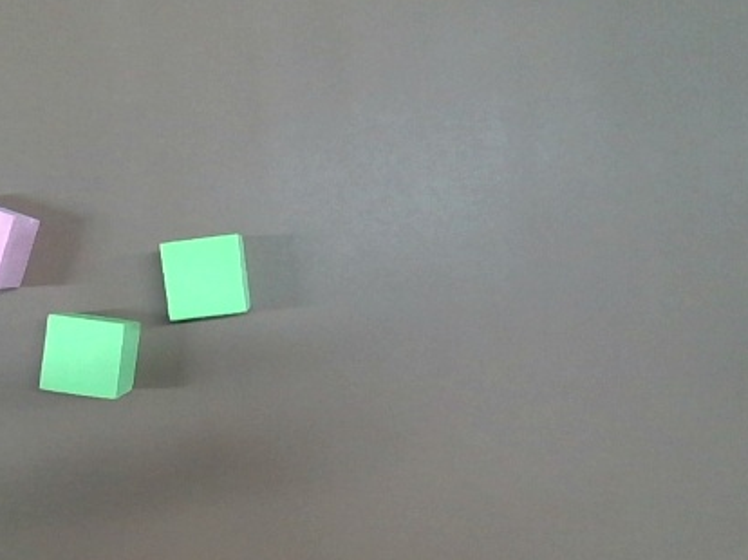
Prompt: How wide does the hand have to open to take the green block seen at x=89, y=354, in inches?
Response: 2.8 inches

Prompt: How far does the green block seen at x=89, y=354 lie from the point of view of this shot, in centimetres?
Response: 53.5 centimetres

